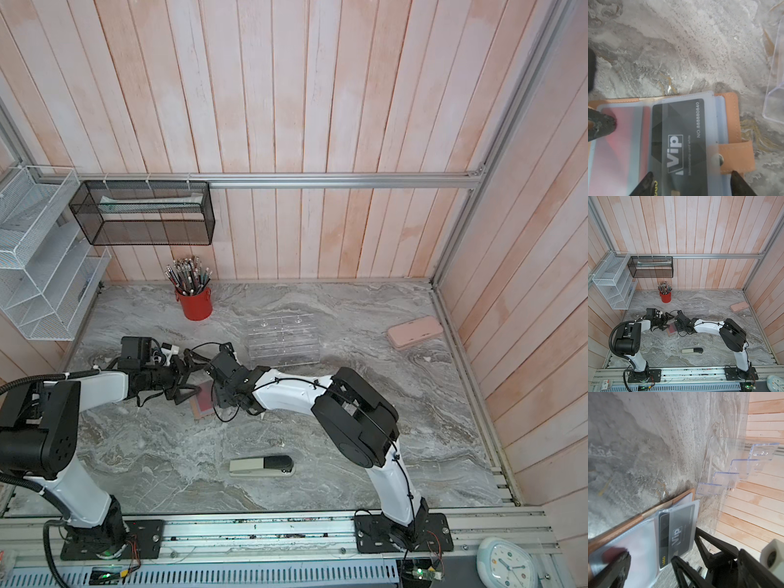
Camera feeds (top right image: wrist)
Q: In the photo, does the flat red plastic card at x=615, y=162 appear to the left of the hand? Write 1 for yes and 0 for no.
A: 1
Q: Would you say the flat black plastic card at x=678, y=133 is left or right of the gripper?
A: left
Q: What's the approach distance from the fingertips to the flat red plastic card at x=615, y=162 in inches? Just the number.
A: 0.8
Q: Approach-axis distance from fingertips to the flat black plastic card at x=678, y=133, please. Give it in inches. Just the number.
A: 1.0
